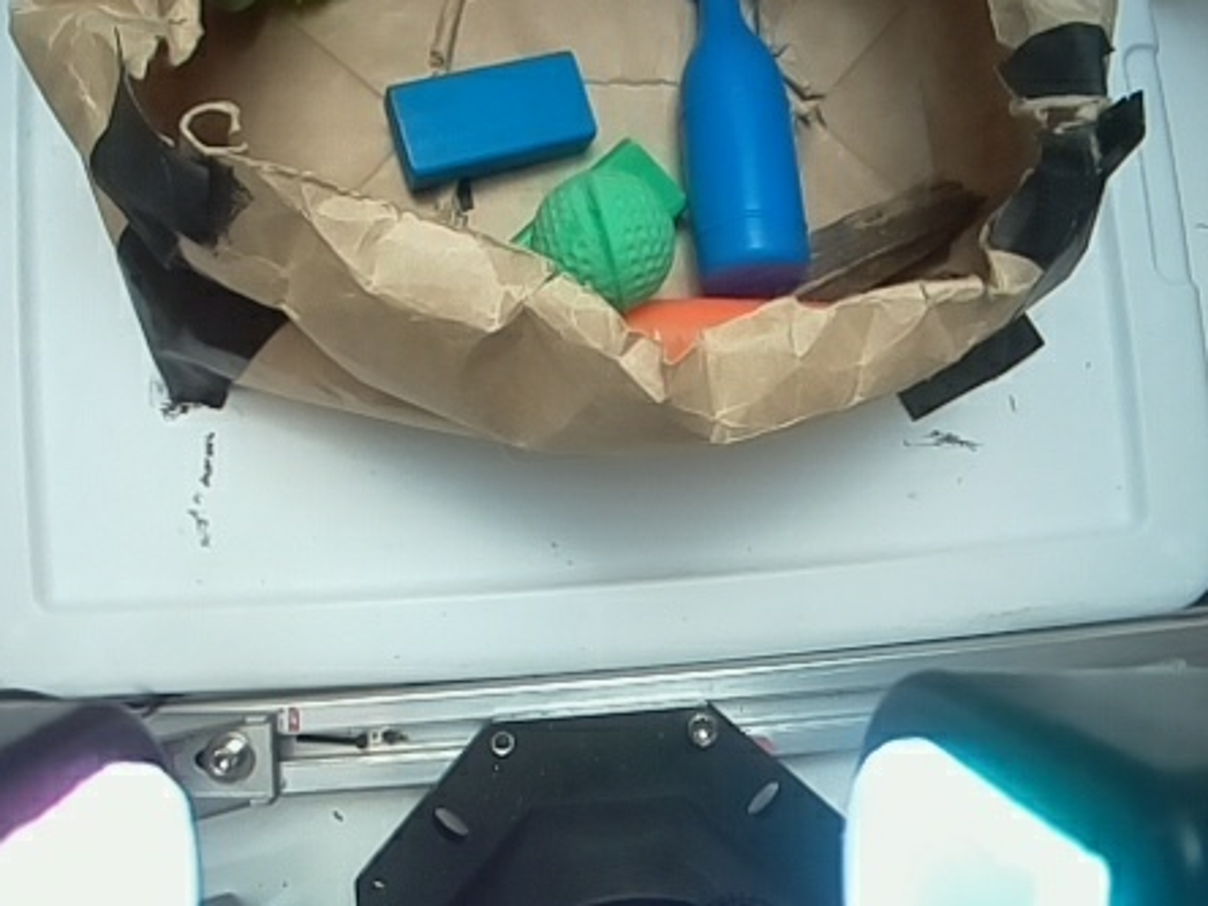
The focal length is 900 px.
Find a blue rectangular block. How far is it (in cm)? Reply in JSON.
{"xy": [499, 115], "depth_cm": 28.3}
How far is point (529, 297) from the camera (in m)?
0.189
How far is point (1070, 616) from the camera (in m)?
0.299
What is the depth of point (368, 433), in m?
0.303
